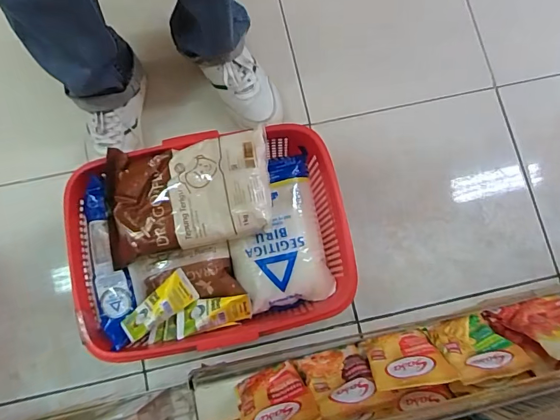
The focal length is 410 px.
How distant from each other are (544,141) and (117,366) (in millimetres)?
1004

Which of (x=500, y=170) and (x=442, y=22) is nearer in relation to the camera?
(x=500, y=170)

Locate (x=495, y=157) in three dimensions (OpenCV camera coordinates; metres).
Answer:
(0.426, -0.103, 0.810)

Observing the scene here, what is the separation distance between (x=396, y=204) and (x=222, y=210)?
0.390 m

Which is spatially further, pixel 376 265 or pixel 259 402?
pixel 376 265

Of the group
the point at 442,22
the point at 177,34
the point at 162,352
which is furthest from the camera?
the point at 442,22

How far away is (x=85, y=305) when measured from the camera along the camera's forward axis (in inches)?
22.10

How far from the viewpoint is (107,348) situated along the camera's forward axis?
552 mm

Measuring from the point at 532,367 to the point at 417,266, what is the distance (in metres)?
0.261

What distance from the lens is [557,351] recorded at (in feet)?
1.664

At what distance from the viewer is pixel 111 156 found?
57.4cm

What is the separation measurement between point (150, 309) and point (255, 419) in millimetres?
196

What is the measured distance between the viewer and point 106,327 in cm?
56.0

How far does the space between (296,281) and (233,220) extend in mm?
128

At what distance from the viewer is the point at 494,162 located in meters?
0.804

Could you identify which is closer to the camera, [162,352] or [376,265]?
[162,352]

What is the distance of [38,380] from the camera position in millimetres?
731

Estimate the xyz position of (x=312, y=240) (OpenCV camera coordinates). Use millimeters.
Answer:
(48, 46, 610)

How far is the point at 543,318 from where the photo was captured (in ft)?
1.863

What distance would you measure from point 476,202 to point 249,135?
480 mm

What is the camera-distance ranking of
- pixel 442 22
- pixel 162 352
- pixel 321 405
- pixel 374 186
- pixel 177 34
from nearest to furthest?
1. pixel 321 405
2. pixel 162 352
3. pixel 177 34
4. pixel 374 186
5. pixel 442 22

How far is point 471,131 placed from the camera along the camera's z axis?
2.757ft

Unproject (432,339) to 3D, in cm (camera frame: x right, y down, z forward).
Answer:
(21.8, 18.6, 58.7)
